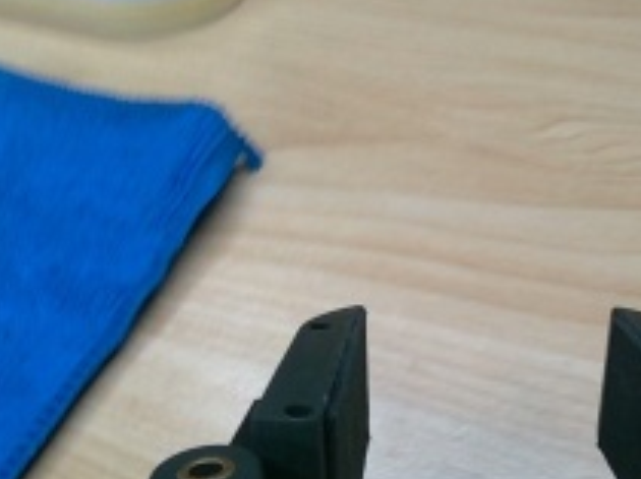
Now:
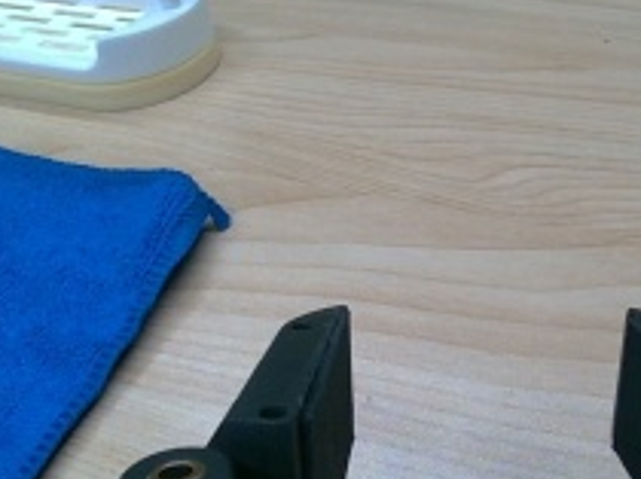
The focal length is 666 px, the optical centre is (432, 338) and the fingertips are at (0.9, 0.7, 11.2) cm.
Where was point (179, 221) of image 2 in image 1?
[208, 160]
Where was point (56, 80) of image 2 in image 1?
[73, 2]
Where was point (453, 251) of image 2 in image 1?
[504, 206]
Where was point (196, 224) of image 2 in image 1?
[226, 164]
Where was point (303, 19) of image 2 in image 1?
out of view
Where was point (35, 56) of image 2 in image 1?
out of view
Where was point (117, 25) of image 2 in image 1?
out of view
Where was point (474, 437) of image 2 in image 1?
[530, 410]
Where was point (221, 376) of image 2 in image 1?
[253, 330]
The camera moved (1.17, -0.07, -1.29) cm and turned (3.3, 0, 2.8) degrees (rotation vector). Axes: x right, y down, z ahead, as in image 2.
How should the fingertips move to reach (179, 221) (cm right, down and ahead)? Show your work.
Same point in image 1: (208, 160)
Lens distortion: small
Corrected for the turn = (208, 160) rotated by (-3.3, 0, -2.8) degrees = (204, 211)
Parallax in x = 204 − 179 = 25 px
Pixels from centre = 204 − 432 = -228 px
Depth = (focal length × move right − pixels from centre × move ahead) / parallax = (666 × 1.17 − (-228) × (-1.29)) / 25 = (779.22 − 294.12) / 25 = 485.1 / 25 = 19.4 cm
Right of the camera = (x − centre x) × depth / focal length = (179 − 432) × 19.4 / 666 = -7.4 cm
Down from the camera = (y − centre y) × depth / focal length = (221 − 338) × 19.4 / 666 = -3.4 cm
From the fingertips = (right, down, depth) − fingertips = (-7.4, -3.4, 19.4) − (0.9, 0.7, 11.2) = (-8.3, -4.1, 8.2) cm
Would closing now pinch that exact spot? no
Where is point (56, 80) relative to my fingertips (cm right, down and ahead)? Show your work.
Same point in image 1: (73, 2)
Lens distortion: small, but the point shifts too little to triangulate reliably
Depth ≈ 24.0 cm
Right of the camera ≈ -13.7 cm
Down from the camera ≈ -9.4 cm
From the fingertips = (right, down, depth) − fingertips = (-13.7, -9.4, 24.0) − (0.9, 0.7, 11.2) = (-14.6, -10.1, 12.8) cm
Would closing now pinch that exact spot? no
